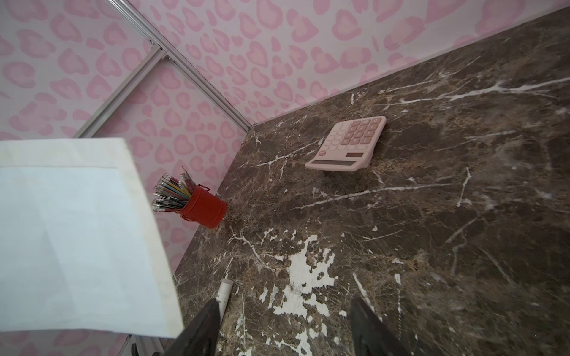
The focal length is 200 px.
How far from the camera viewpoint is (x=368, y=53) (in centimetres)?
47.4

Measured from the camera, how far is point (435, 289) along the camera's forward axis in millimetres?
224

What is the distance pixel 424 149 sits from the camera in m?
0.313

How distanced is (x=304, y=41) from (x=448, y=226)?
489mm

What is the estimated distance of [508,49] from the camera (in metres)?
0.308

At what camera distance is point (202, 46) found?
656mm

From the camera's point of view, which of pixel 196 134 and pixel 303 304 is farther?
pixel 196 134

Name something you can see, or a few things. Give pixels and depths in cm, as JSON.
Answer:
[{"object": "pink calculator", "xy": [347, 143], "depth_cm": 39.9}, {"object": "letter", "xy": [77, 230], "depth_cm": 11.3}]

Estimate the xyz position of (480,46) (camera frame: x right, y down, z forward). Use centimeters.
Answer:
(33.8, -21.2, 34.2)

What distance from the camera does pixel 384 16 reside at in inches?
15.94

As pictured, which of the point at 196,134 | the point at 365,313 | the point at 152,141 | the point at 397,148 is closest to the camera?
the point at 365,313

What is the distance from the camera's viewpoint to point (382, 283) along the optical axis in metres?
0.260

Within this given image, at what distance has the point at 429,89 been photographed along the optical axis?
36.6 cm

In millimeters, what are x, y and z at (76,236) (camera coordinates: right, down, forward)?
(-118, 31, 114)

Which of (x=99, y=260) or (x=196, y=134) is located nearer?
(x=99, y=260)

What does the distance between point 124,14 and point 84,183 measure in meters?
0.815

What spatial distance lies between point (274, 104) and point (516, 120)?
0.621m

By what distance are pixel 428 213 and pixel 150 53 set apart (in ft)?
2.820
